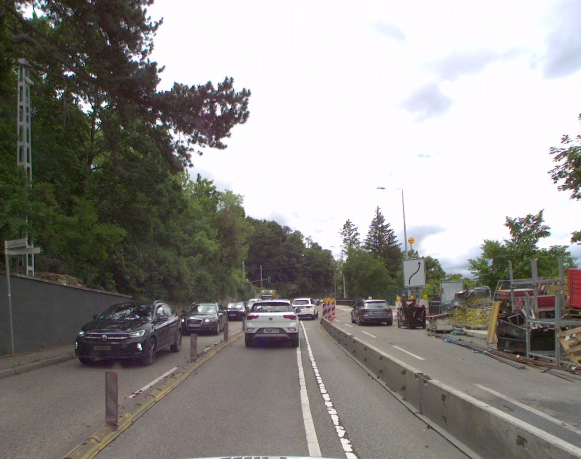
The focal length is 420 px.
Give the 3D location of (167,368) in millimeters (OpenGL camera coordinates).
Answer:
(-2774, -3048, -8817)

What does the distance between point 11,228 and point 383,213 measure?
75481mm

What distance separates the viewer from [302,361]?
404 inches

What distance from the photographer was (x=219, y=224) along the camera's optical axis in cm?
4710

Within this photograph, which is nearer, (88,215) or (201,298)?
(88,215)

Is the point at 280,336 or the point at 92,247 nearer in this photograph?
the point at 280,336

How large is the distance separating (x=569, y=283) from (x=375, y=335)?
23.1 feet

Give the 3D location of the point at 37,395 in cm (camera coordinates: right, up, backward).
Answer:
(-408, -259, -606)

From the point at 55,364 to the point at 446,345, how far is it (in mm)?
11140

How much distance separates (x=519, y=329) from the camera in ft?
37.5

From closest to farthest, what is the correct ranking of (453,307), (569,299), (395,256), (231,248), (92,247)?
(569,299)
(92,247)
(453,307)
(231,248)
(395,256)

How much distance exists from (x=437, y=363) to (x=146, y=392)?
6586 millimetres

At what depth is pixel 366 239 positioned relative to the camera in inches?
3236

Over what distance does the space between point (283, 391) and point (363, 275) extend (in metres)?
54.9

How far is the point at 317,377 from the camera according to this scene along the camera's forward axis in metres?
8.05

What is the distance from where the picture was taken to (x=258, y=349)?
12.8 metres

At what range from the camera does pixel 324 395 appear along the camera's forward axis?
6.52 meters

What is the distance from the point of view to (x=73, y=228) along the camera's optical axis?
16.1 metres

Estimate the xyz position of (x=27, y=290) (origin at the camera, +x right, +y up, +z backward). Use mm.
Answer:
(-7344, -1626, -10888)

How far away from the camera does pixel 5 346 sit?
931 cm

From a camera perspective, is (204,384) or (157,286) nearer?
(204,384)

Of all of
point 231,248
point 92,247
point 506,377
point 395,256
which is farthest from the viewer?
point 395,256

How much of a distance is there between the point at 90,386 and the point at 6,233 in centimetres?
577
